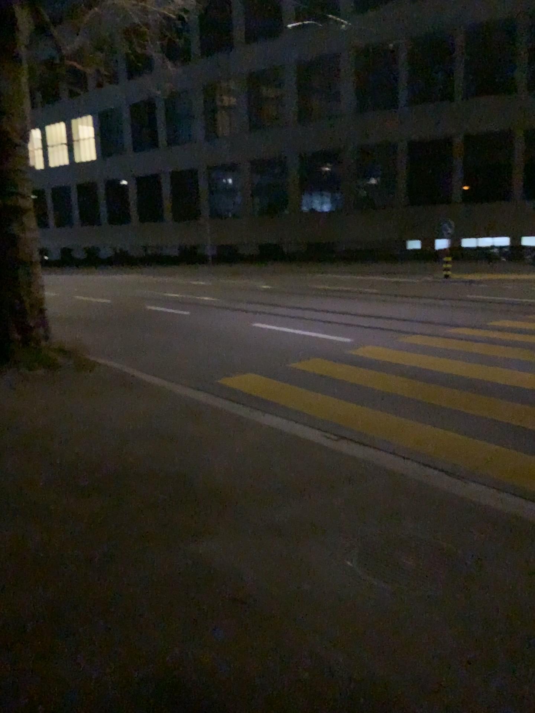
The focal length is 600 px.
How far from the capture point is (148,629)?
2.49 m

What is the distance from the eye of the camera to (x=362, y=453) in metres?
4.71

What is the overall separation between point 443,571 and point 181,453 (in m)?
2.38

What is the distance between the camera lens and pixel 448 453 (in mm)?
4582

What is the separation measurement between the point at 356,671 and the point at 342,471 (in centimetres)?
218

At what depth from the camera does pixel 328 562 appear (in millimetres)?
2994

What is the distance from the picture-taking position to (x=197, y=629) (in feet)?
8.11

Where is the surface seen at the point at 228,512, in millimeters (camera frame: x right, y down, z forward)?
(-229, 990, 3613)

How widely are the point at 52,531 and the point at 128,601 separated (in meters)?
0.90

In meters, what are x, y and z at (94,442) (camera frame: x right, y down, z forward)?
(-1.42, 0.78, 4.93)

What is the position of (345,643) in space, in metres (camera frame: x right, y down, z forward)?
(0.31, 1.16, 2.36)

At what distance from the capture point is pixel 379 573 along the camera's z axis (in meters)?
2.89

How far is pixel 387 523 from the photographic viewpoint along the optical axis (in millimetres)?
3449

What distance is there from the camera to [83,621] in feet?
8.40

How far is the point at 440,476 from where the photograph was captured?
4195 millimetres

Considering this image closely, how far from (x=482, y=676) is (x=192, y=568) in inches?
55.0

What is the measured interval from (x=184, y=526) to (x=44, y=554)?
752 mm
